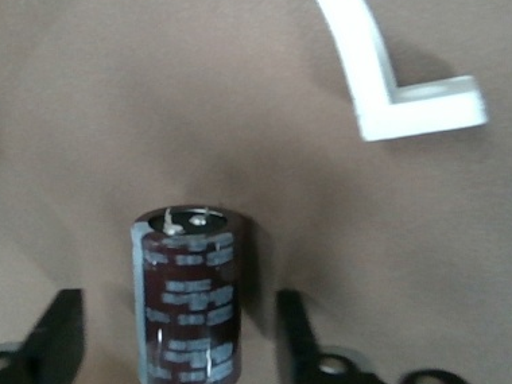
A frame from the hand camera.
Quick one: fingertip distance to the dark brown capacitor? 3.7 cm away.
